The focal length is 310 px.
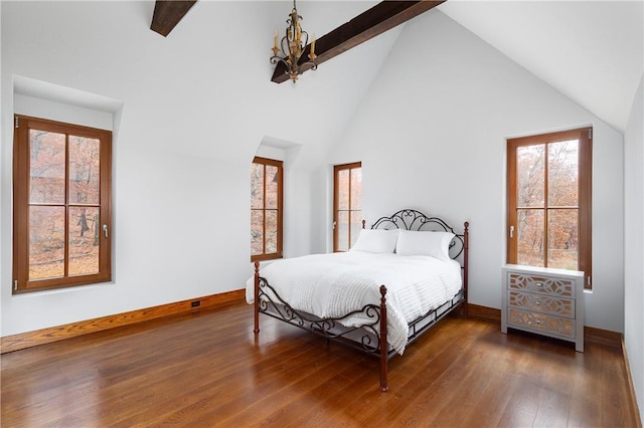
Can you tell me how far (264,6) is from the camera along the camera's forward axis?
9.52 ft

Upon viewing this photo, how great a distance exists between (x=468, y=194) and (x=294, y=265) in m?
2.19

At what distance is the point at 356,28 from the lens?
8.77ft

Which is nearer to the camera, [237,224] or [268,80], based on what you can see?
[268,80]

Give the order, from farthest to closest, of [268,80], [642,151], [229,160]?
[229,160]
[268,80]
[642,151]

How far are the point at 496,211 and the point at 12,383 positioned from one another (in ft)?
14.3

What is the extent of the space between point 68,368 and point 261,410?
63.8 inches

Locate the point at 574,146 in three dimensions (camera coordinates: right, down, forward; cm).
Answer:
(247, -66, 300)

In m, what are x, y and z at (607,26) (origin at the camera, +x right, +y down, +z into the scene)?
(1.25, -0.82, 1.34)

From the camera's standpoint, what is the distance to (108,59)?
2.57m

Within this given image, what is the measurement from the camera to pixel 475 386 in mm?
2068

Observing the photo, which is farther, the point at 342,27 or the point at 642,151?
the point at 342,27

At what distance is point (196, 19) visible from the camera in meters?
2.64

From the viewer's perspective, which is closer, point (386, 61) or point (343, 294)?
point (343, 294)

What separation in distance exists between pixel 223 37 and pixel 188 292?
286cm

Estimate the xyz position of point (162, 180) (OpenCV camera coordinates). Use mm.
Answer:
(-1840, -389, 3537)

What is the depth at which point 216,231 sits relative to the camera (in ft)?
13.3

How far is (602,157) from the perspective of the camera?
2748 mm

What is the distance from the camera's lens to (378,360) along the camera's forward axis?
2.44 metres

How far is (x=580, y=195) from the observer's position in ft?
9.64

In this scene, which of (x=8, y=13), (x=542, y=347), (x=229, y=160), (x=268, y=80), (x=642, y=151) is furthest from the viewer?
(x=229, y=160)

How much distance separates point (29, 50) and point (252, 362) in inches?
115

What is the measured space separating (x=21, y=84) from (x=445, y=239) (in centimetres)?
416
